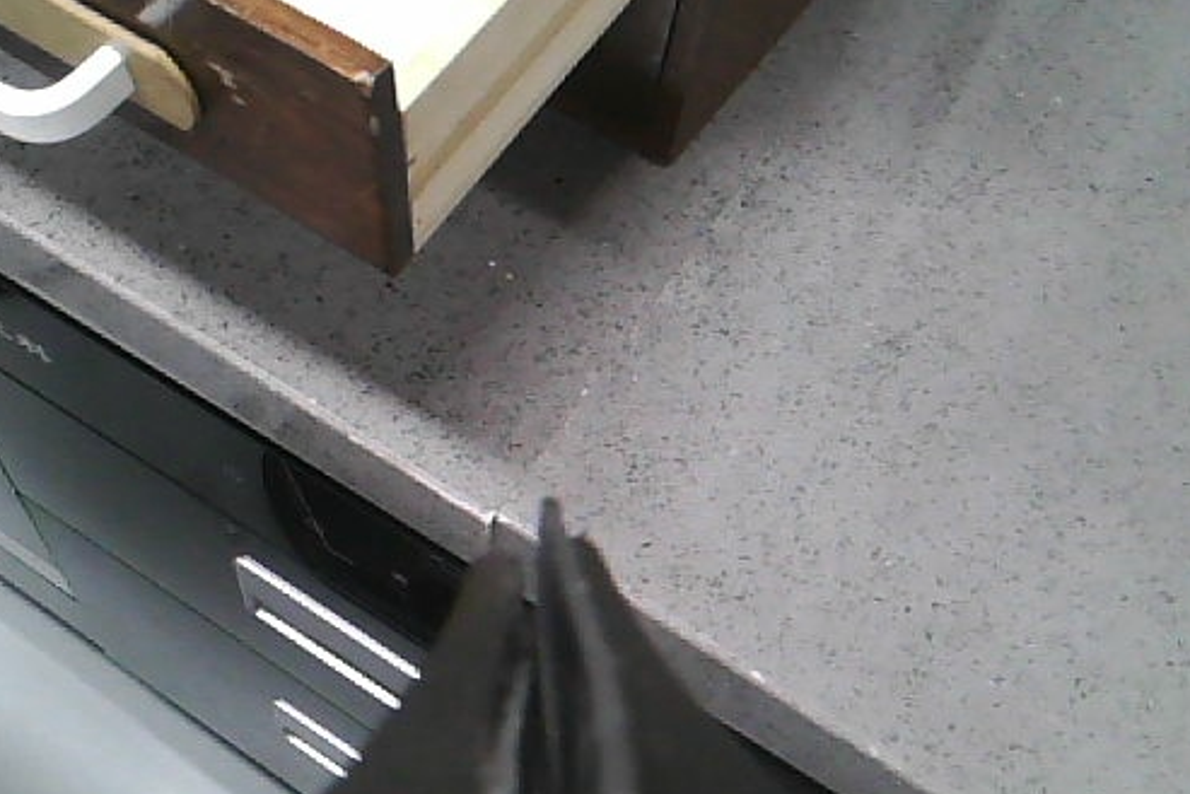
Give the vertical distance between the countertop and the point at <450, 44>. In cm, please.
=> 16.0
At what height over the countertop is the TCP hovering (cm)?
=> 24.0
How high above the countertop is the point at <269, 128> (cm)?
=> 13.8
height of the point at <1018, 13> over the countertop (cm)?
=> 0.0
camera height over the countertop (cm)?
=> 35.3
